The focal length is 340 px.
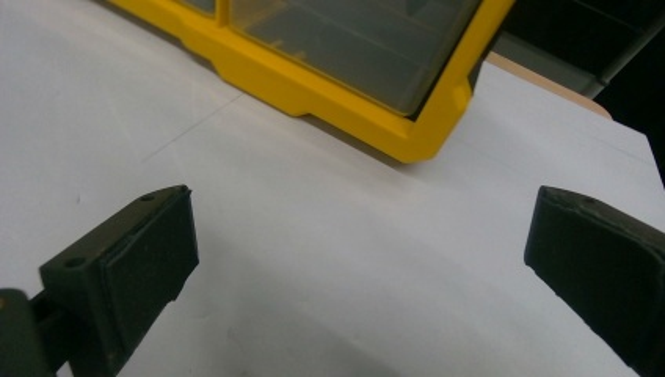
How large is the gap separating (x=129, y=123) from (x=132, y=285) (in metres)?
0.123

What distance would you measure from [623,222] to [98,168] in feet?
0.569

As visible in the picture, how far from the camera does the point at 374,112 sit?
6.83 inches

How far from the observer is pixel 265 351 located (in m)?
0.113

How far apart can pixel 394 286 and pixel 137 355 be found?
0.094 m

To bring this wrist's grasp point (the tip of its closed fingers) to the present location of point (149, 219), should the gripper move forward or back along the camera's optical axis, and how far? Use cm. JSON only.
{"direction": "back", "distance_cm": 4.1}

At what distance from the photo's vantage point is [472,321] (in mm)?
140

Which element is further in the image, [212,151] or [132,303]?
[212,151]

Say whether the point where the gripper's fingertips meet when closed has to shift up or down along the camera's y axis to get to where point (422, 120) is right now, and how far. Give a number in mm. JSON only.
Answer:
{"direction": "up", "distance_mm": 38}

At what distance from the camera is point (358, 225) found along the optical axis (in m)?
0.156

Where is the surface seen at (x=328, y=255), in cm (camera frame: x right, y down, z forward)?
(-0.1, 2.8, 14.2)

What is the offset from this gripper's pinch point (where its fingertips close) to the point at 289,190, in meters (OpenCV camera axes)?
(-0.029, -0.005, 0.047)

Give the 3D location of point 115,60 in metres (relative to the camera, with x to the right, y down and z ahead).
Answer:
(-0.119, -0.070, 0.186)

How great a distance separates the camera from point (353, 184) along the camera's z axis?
6.78 inches

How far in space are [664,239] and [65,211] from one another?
0.173 meters

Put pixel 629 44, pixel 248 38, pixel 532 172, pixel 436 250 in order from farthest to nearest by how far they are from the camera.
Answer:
pixel 629 44 → pixel 532 172 → pixel 248 38 → pixel 436 250

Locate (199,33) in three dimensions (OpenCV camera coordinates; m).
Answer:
(-0.071, -0.083, 0.184)

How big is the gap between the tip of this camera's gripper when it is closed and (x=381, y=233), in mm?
49

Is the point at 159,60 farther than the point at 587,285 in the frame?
Yes

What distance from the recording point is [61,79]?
0.167 metres

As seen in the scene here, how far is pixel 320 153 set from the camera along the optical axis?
181 millimetres

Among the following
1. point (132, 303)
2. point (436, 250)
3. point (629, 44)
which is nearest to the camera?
point (132, 303)

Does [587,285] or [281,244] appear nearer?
[587,285]

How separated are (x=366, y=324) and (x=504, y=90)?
251mm

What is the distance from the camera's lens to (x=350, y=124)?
0.583ft

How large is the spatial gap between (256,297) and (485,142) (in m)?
0.183

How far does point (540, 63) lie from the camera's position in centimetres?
122.2
